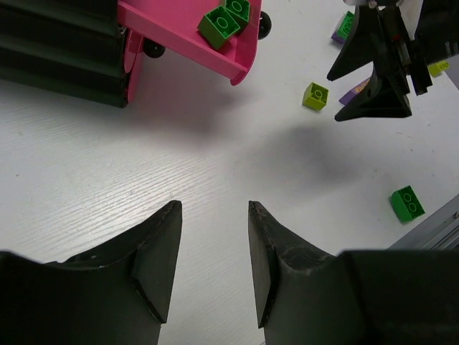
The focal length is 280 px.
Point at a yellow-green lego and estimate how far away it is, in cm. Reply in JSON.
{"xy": [315, 95], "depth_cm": 44.7}
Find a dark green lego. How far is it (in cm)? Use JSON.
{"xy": [407, 203], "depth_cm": 43.3}
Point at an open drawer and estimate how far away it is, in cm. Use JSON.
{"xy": [179, 44], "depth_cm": 26.3}
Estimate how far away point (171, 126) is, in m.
0.384
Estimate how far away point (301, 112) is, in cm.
45.3
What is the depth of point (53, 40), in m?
0.262
